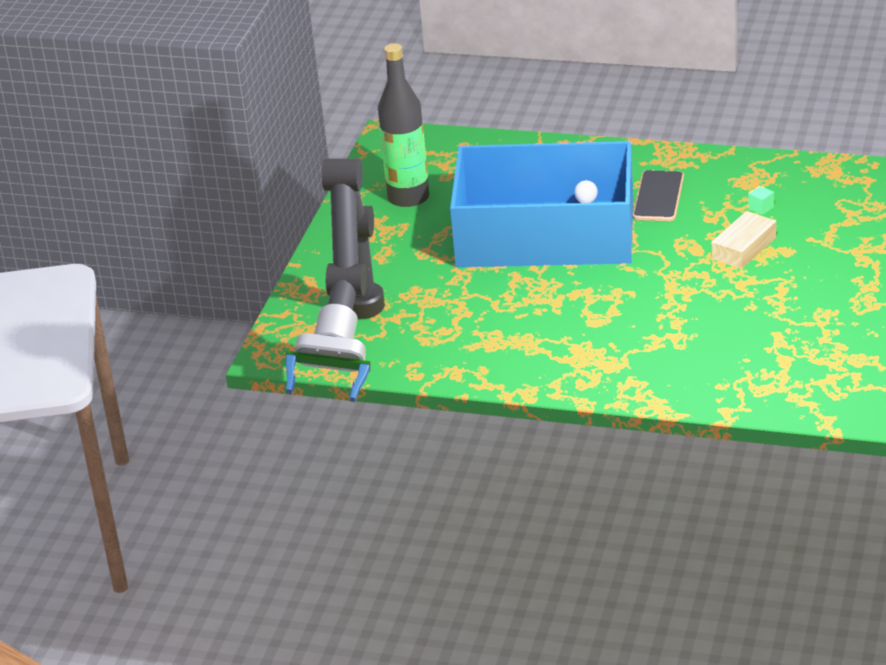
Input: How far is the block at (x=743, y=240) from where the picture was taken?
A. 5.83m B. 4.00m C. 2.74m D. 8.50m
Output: B
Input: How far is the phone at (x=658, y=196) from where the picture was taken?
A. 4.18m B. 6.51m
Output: A
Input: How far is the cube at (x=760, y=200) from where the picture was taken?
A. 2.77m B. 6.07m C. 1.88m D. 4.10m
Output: D
